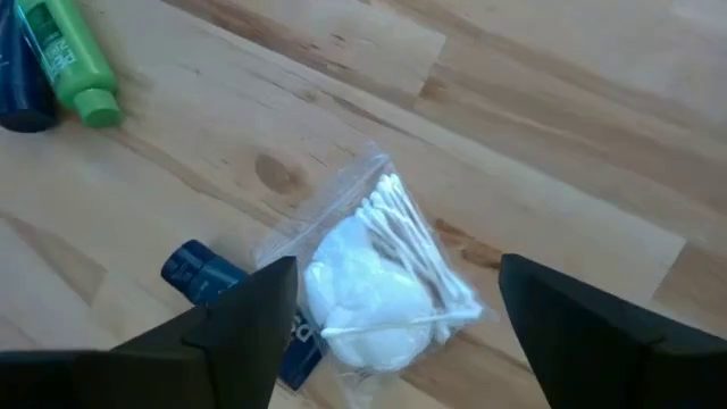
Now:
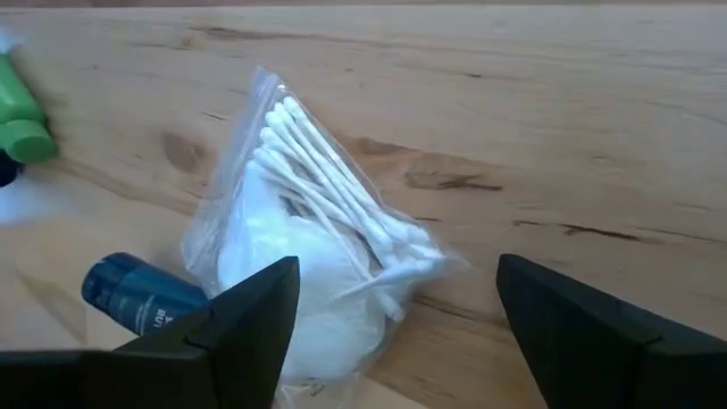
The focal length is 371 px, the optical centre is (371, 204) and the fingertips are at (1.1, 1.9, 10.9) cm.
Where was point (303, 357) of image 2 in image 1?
[376, 356]
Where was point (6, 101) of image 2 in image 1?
[91, 69]
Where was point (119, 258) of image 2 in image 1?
[198, 249]
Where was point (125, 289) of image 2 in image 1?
[205, 274]
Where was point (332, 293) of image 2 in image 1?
[411, 318]
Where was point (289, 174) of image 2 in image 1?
[391, 232]
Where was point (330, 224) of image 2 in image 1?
[413, 273]
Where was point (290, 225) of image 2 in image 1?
[385, 267]
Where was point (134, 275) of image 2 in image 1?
[210, 264]
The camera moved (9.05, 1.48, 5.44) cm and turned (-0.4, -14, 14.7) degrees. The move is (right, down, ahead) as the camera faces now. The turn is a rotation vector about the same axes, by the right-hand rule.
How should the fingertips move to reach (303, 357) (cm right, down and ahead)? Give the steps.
In image 1: (376, 356)
Lens distortion: small
With the camera's turn undone = (376, 356) rotated by (0.4, 14, -14.7) degrees = (508, 342)
Shift in x = 508 − 303 = 205 px
Pixels from centre = 508 − 371 = 137 px
Depth = (focal length × move right − pixels from centre × move ahead) ÷ shift = (371 × 9.05 − 137 × 5.44) ÷ 205 = (3357.55 − 745.28) ÷ 205 = 2612.27 ÷ 205 = 12.7 cm
Right of the camera = (x − centre x) × depth ÷ focal length = (303 − 371) × 12.7 ÷ 371 = -2.3 cm
Down from the camera = (y − centre y) × depth ÷ focal length = (357 − 204) × 12.7 ÷ 371 = 5.2 cm
From the fingertips = (right, down, depth) − fingertips = (-2.3, 5.2, 12.7) − (1.1, 1.9, 10.9) = (-3.4, 3.3, 1.8) cm
Would closing now pinch that exact spot? no
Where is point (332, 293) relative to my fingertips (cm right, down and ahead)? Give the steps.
In image 1: (411, 318)
Lens distortion: small
With the camera's turn undone = (411, 318) rotated by (0.4, 14, -14.7) degrees = (536, 296)
Shift in x = 536 − 332 = 204 px
Pixels from centre = 536 − 371 = 165 px
Depth = (focal length × move right − pixels from centre × move ahead) ÷ shift = (371 × 9.05 − 165 × 5.44) ÷ 204 = (3357.55 − 897.6) ÷ 204 = 2459.95 ÷ 204 = 12.1 cm
Right of the camera = (x − centre x) × depth ÷ focal length = (332 − 371) × 12.1 ÷ 371 = -1.3 cm
Down from the camera = (y − centre y) × depth ÷ focal length = (293 − 204) × 12.1 ÷ 371 = 2.9 cm
From the fingertips = (right, down, depth) − fingertips = (-1.3, 2.9, 12.1) − (1.1, 1.9, 10.9) = (-2.4, 1.0, 1.2) cm
Would closing now pinch that exact spot? maybe
